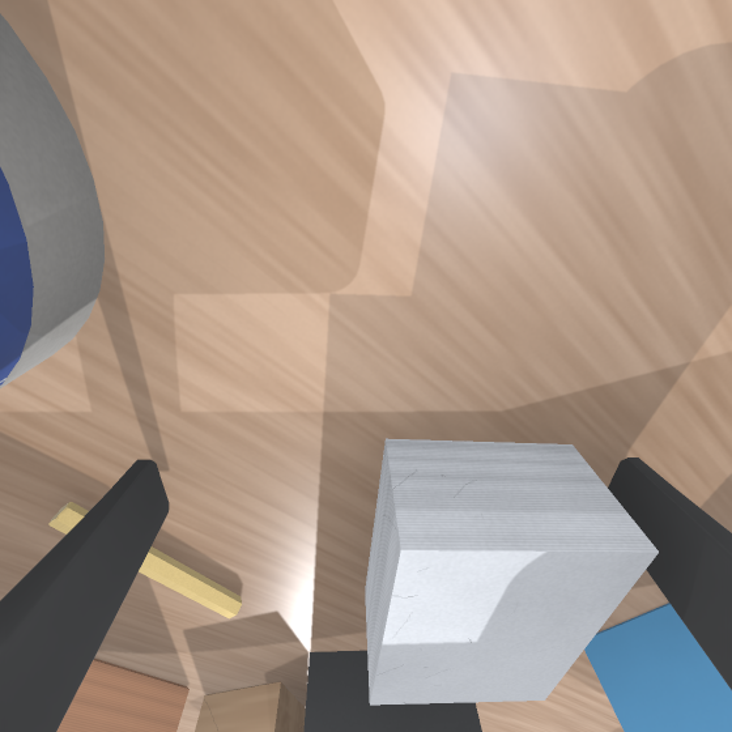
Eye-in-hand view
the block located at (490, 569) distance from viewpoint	59 mm
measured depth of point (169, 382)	69 mm
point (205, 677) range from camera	129 mm
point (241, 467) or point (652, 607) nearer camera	point (241, 467)
